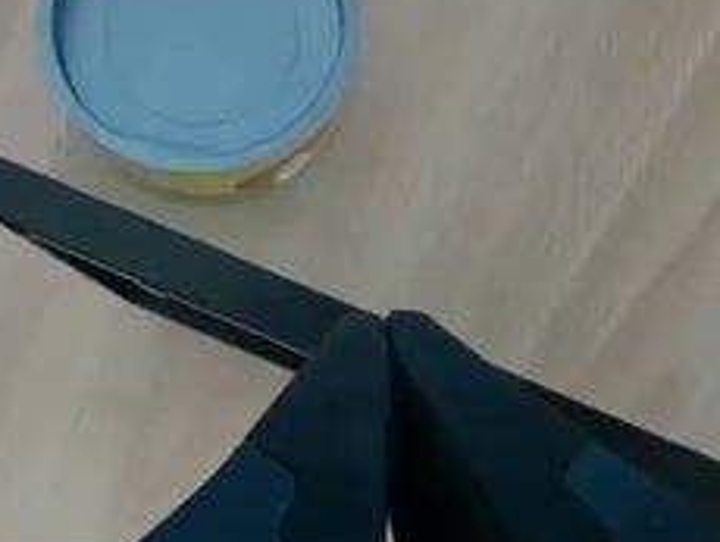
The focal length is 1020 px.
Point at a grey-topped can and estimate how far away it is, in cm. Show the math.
Location: (195, 1)
Opposite edges: (39, 34), (358, 34)
Size in the image = 358 - 39 = 319 px
Physical size ≈ 6.5 cm
Distance from the camera = focal length × physical size / size in the image = 1020 × 6.5 / 319 = 20.8 cm
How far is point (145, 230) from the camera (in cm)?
20.1
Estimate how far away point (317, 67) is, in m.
0.210
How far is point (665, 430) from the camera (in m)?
0.218
